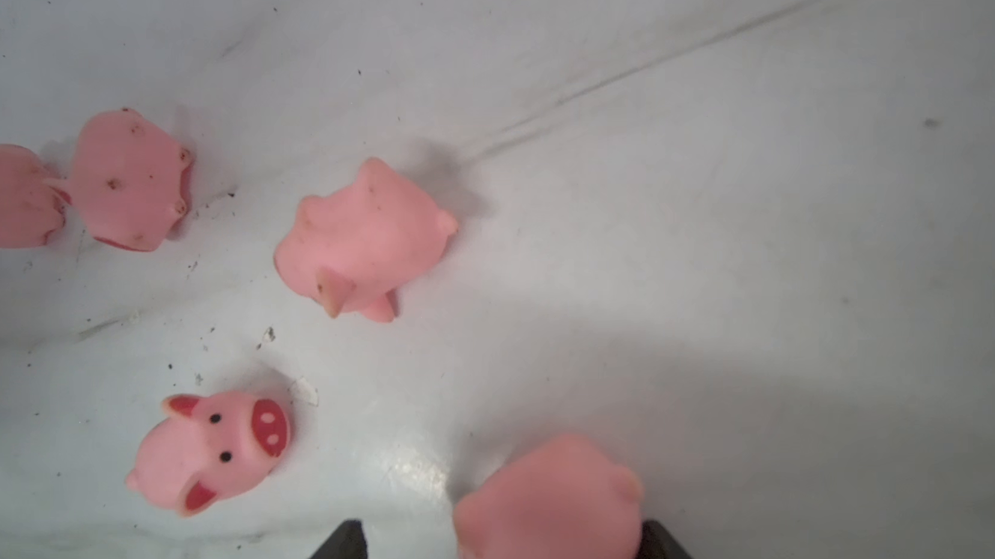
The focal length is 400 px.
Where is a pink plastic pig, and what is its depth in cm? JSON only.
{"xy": [369, 236], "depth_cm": 9.7}
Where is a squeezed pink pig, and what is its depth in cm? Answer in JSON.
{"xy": [121, 188], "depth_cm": 13.7}
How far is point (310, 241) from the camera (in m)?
0.099
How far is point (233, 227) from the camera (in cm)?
15.1
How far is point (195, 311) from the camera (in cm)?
15.6
